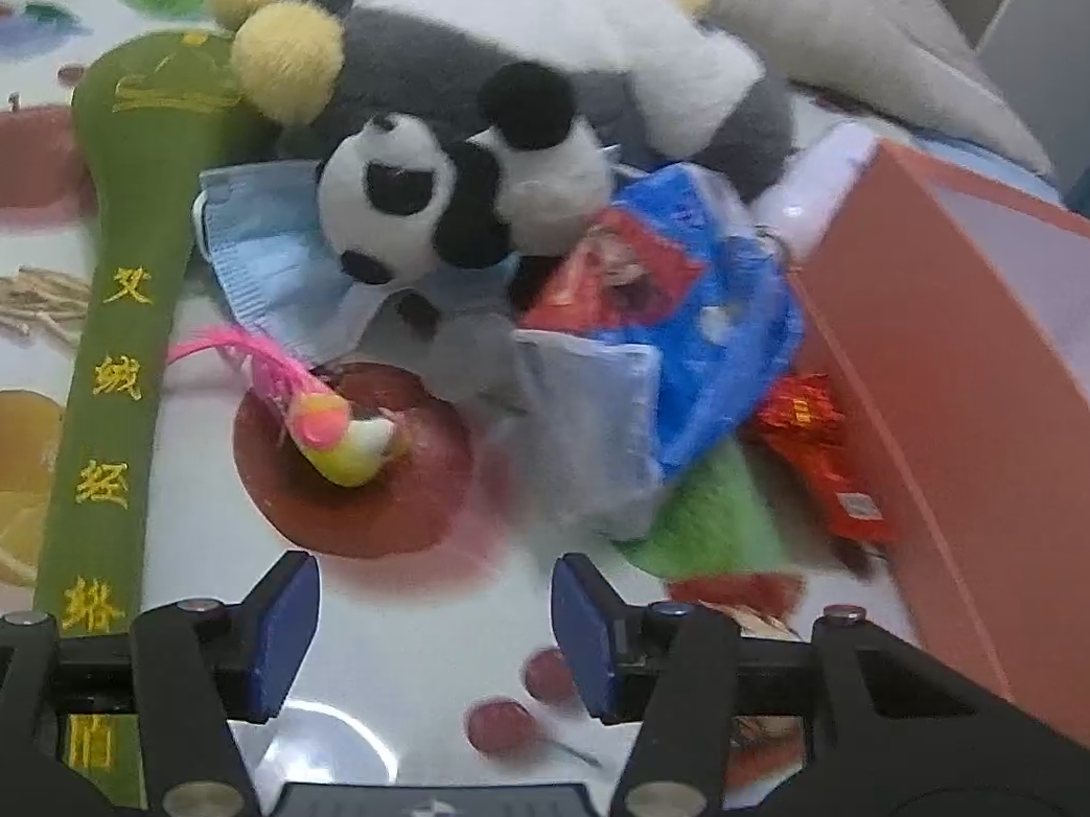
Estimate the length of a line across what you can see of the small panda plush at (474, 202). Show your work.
True size ≈ 10.3 cm
Edges: (337, 254), (604, 153)
Size in pixels = √((604 - 337)² + (254 - 153)²) = 285 px
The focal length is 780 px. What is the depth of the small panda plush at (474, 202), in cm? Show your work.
Depth = focal length × true size / size in pixels = 780 × 10.3 / 285 = 28.2 cm
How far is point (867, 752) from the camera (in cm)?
6.2
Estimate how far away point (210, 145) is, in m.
0.299
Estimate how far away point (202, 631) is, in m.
0.099
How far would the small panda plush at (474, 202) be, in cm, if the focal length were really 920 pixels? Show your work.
Depth = focal length × true size / size in pixels = 920 × 10.3 / 285 = 33.2 cm
